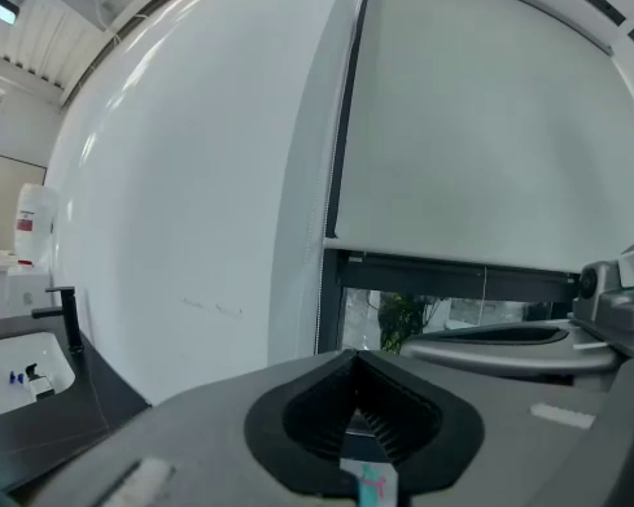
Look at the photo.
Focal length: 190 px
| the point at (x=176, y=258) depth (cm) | 27 |
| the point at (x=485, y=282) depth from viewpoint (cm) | 37 |
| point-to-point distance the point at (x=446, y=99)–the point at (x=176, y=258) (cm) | 63 |
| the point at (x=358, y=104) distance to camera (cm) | 39 |
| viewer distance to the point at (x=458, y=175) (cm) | 33 |
